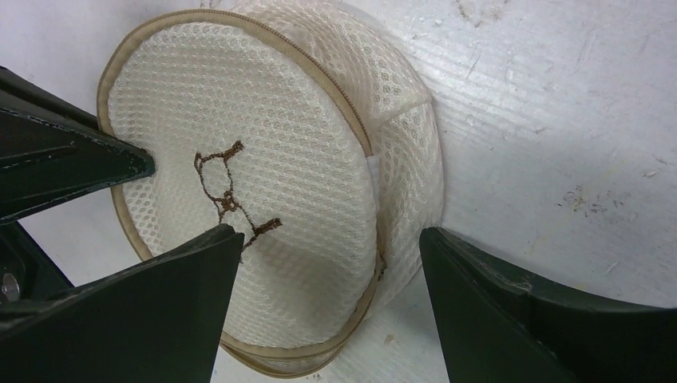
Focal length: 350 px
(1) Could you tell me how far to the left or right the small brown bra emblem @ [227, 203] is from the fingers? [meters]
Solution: Left: 0.050 meters.
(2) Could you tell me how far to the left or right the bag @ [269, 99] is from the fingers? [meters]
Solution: Left: 0.024 meters.
